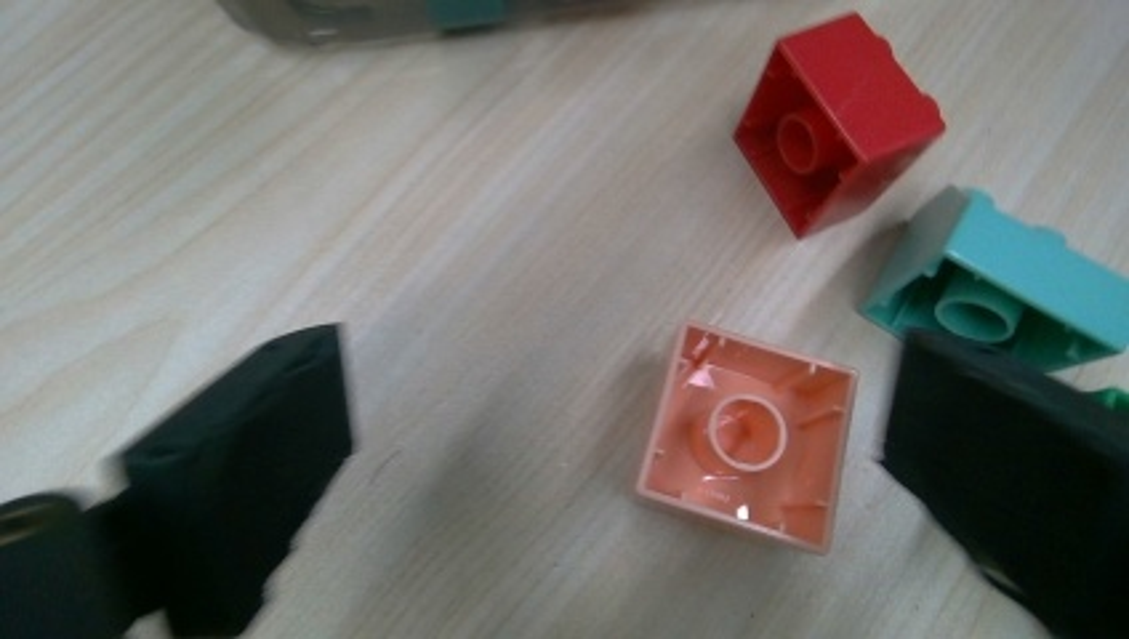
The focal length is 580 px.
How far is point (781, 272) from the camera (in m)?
0.13
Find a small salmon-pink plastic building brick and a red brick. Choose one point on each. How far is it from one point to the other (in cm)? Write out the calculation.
Small salmon-pink plastic building brick: pixel (744, 435), depth ≈ 11.3 cm
Red brick: pixel (837, 121), depth ≈ 10.9 cm
Offset in the image plane ≈ 6.2 cm
Depth offset = 11.3 − 10.9 = 0.4 cm
Total distance = √(offset in the image plane² + depth offset²) = √(6.2² + 0.4²) = 6.2 cm
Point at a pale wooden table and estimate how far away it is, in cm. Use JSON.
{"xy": [400, 267], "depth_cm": 13.3}
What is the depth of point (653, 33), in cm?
15.4
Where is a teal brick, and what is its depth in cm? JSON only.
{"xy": [999, 286], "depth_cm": 9.9}
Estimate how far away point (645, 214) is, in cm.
13.7
